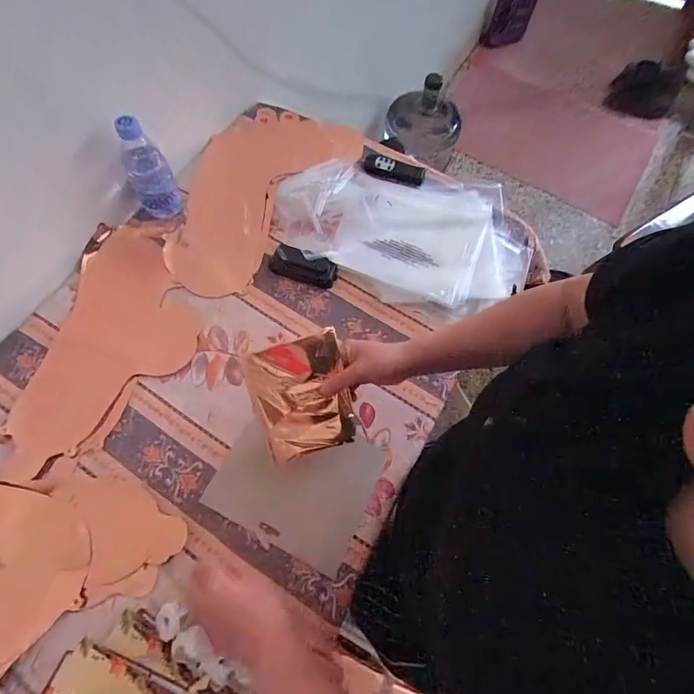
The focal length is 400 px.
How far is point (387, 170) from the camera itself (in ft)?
2.39

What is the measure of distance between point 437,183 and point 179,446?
60.9cm

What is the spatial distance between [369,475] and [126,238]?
0.53 meters

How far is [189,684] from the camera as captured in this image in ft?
1.35

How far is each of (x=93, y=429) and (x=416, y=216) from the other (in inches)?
23.11

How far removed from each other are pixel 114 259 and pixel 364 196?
0.42 m

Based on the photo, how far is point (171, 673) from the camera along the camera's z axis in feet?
1.36

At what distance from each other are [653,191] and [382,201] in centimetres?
161.0

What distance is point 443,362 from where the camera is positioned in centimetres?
49.9

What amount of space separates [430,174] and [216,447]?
1.963ft

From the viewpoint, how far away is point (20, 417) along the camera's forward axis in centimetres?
51.7

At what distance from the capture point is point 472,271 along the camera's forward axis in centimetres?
63.4

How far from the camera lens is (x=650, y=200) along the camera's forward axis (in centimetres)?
172.0

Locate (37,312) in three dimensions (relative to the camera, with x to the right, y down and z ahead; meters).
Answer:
(-0.462, -0.052, 0.586)

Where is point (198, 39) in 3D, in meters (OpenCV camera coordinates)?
(-0.172, -0.356, 0.453)

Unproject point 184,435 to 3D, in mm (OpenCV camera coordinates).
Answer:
(-219, 120, 533)

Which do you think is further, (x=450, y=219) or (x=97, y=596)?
(x=450, y=219)

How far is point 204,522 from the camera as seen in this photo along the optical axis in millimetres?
492

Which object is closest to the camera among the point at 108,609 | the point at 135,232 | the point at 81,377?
the point at 108,609

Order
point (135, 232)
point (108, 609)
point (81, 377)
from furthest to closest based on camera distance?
point (135, 232)
point (81, 377)
point (108, 609)

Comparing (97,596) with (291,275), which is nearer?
(97,596)

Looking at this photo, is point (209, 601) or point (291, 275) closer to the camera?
point (209, 601)

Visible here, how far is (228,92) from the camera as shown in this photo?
55.3 cm
